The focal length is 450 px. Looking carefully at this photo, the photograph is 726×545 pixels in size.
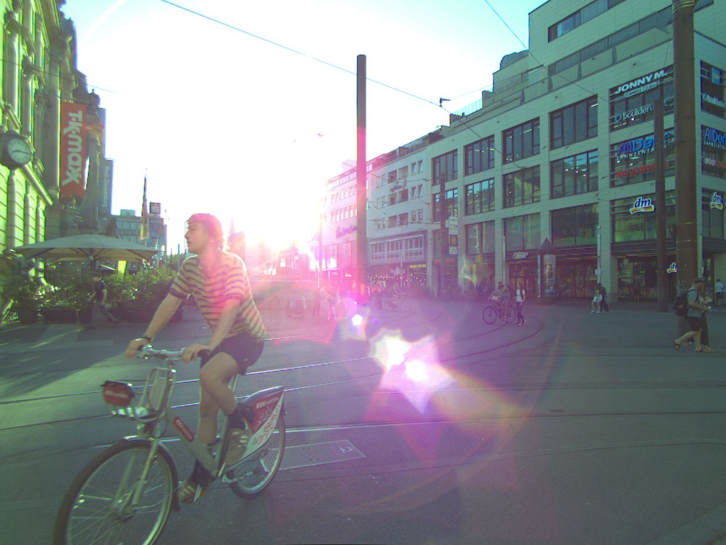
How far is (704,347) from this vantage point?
10.5m

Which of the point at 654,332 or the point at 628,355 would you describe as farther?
the point at 654,332

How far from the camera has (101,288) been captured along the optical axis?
13.9 metres

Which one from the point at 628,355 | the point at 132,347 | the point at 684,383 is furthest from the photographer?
the point at 132,347

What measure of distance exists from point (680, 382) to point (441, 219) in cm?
4831

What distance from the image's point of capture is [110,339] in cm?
1112

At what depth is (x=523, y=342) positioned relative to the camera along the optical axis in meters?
11.2

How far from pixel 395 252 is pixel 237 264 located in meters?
60.0

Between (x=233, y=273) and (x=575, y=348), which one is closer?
(x=233, y=273)

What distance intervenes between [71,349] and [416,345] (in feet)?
25.6

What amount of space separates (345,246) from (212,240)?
239ft

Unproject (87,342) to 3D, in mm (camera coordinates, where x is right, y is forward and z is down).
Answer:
(-6806, 10670, 1647)

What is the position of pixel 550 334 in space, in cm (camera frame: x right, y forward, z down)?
(519, 1272, 166)

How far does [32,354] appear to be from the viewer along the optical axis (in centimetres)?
909

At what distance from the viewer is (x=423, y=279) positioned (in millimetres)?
67123

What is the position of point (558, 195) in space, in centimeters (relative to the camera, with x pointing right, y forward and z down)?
(1750, 4119, -662)

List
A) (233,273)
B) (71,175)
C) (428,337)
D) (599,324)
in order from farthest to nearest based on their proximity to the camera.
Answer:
(71,175) → (599,324) → (428,337) → (233,273)

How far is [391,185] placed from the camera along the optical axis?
6411 cm

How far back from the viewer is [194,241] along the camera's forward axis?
2.74 m

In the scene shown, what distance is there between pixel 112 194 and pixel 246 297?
181 feet

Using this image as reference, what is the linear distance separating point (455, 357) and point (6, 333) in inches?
460

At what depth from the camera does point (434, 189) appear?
47.8 meters

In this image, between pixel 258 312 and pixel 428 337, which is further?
pixel 428 337
